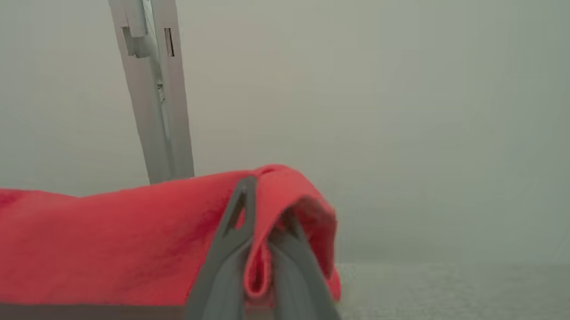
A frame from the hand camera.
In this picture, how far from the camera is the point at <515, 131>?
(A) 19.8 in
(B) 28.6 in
A
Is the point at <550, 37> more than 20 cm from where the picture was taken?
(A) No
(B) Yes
B
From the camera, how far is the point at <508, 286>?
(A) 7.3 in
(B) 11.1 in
B
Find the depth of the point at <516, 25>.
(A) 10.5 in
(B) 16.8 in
B
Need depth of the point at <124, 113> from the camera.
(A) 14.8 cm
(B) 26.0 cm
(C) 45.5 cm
C
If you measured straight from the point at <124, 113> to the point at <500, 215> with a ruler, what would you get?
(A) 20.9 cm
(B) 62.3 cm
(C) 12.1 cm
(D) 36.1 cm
B
